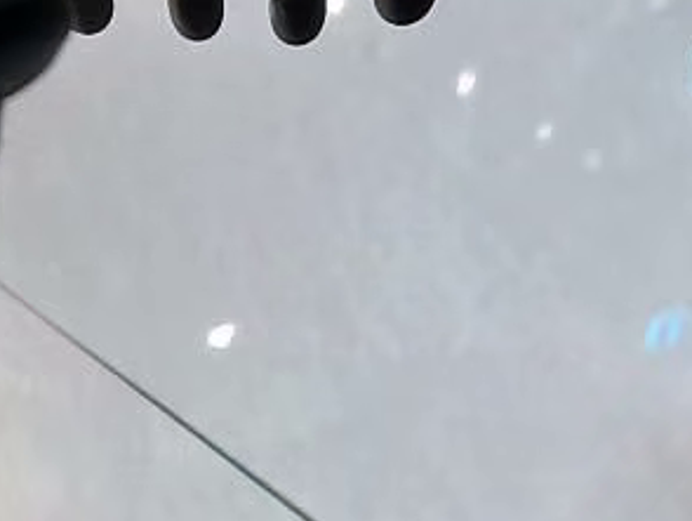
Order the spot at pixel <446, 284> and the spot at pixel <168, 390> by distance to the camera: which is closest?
The spot at pixel <446, 284>

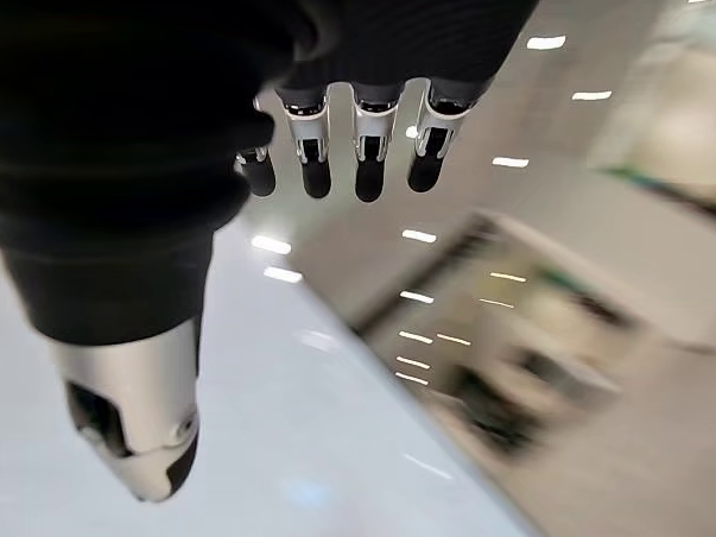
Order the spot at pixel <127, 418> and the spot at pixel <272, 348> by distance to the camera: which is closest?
The spot at pixel <127, 418>

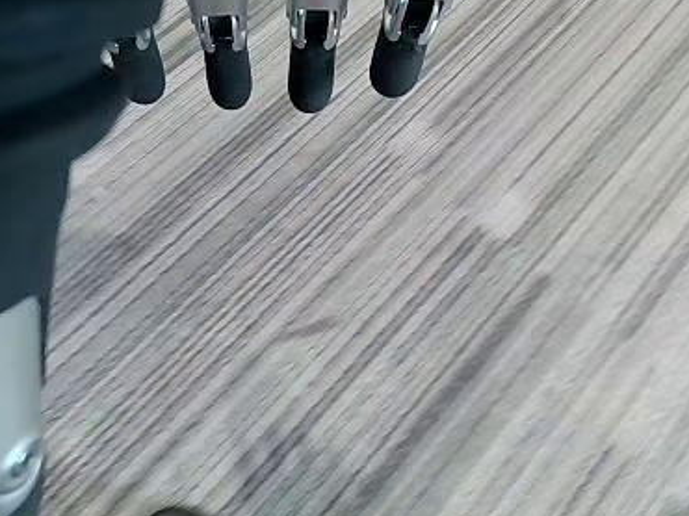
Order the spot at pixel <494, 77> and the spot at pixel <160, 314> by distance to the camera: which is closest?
The spot at pixel <160, 314>

